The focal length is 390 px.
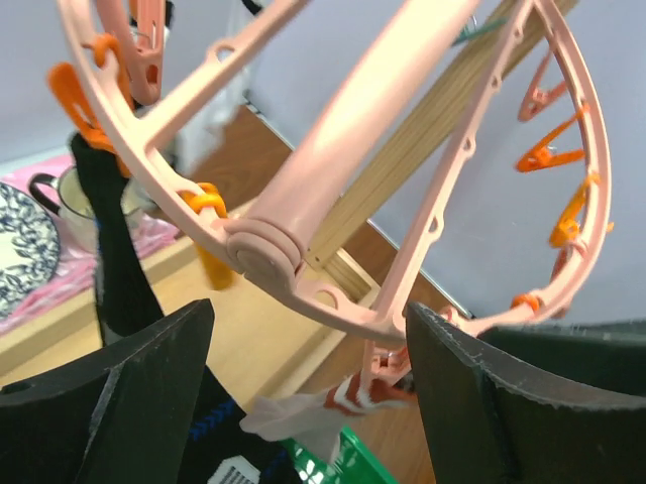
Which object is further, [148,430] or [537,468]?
[148,430]

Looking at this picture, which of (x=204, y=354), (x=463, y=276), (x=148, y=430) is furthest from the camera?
(x=463, y=276)

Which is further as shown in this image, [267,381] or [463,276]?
[463,276]

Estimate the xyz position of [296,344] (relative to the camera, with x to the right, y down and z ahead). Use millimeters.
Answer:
(-46, 136, 541)

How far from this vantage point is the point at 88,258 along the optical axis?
0.462 meters

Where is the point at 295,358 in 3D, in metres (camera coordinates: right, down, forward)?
(-0.046, 0.151, 0.522)

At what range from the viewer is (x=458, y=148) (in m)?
0.212

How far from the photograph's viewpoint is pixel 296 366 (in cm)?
49.3

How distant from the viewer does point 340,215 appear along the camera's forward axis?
0.541 m

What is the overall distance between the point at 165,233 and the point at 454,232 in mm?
502

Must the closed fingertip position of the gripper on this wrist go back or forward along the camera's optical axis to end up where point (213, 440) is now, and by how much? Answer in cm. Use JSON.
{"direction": "forward", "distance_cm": 18.2}

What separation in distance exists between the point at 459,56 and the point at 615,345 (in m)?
0.304

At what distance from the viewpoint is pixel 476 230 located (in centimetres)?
70.8

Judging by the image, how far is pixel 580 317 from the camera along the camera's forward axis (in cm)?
67.5

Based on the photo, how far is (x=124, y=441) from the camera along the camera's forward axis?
0.084 meters

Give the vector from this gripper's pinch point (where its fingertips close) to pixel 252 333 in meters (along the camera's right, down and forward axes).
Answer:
(-0.094, 0.092, 0.374)

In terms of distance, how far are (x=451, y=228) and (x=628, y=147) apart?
0.291 m

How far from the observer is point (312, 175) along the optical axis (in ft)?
0.453

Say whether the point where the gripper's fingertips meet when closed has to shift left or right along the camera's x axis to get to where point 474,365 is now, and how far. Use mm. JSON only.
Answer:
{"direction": "right", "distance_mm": 40}

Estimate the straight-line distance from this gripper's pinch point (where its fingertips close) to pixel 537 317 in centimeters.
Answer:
14.7

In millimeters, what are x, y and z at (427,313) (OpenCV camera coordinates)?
(31, 22, 126)

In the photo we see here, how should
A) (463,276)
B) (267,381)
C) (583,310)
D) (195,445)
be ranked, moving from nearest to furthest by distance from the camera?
(195,445)
(267,381)
(583,310)
(463,276)

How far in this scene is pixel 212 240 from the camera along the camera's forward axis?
13.5 cm

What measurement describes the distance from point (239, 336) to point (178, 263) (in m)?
0.124

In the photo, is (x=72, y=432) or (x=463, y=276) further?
(x=463, y=276)

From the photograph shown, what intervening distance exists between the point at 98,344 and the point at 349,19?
2.023ft

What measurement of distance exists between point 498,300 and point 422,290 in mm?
156
